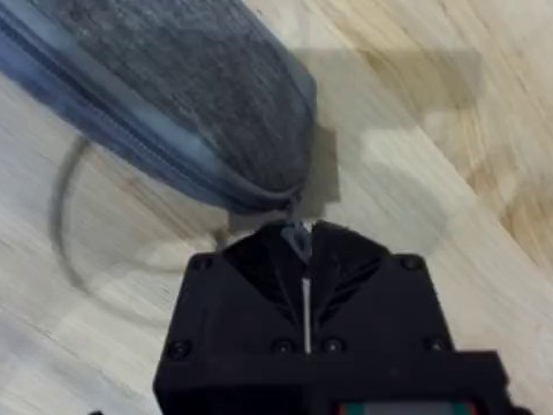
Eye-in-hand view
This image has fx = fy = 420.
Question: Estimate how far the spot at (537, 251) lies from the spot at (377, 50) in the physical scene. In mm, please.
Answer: 162 millimeters

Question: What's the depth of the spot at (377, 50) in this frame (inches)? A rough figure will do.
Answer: 8 inches

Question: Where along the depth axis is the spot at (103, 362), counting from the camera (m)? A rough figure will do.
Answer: 0.25 meters

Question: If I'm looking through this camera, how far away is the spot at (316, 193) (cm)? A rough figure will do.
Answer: 23 centimeters

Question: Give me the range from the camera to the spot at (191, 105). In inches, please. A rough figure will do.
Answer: 5 inches

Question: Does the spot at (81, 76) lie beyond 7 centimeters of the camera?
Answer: yes

